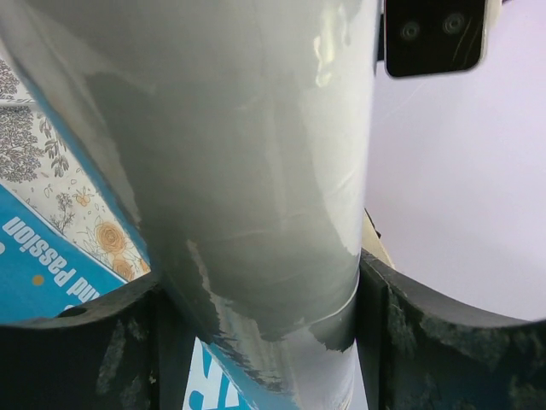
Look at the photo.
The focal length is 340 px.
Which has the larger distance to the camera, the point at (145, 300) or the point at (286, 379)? The point at (286, 379).
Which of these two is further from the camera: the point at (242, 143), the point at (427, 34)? The point at (427, 34).
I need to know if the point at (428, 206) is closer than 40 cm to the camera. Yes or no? No.
